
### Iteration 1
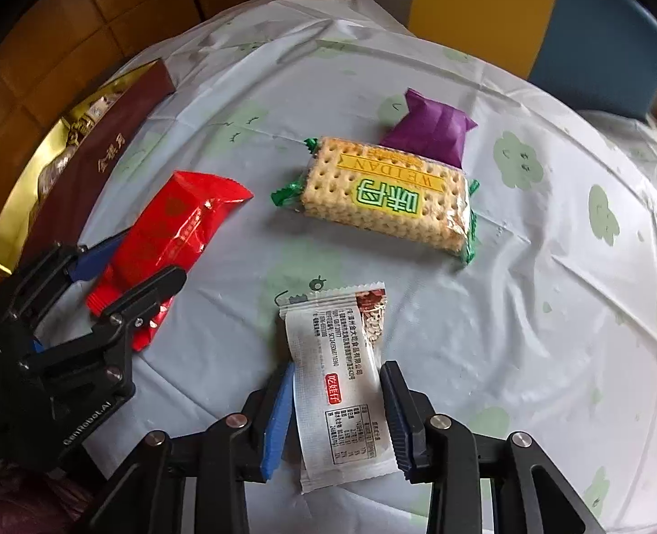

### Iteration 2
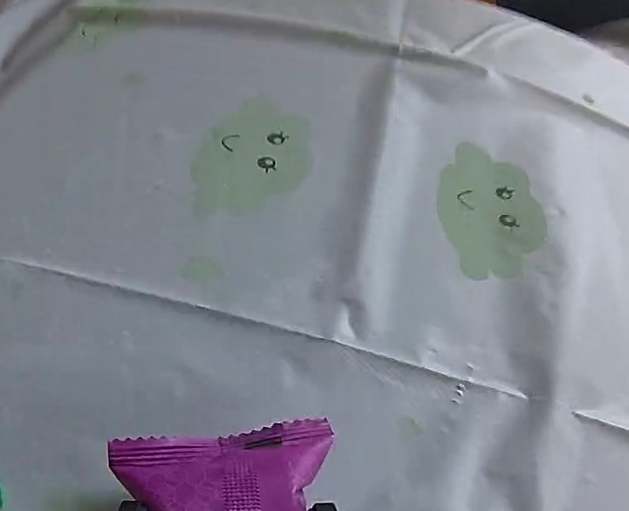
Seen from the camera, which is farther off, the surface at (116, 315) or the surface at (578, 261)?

The surface at (578, 261)

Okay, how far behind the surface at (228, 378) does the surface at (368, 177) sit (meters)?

0.051m

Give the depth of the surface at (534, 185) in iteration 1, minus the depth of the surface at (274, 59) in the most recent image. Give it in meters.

-0.081m

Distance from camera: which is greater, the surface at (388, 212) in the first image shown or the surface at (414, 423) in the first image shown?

The surface at (388, 212) in the first image shown

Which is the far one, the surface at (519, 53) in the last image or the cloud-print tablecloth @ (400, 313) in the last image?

The surface at (519, 53) in the last image

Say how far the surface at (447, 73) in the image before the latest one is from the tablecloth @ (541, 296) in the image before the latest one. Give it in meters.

0.227m

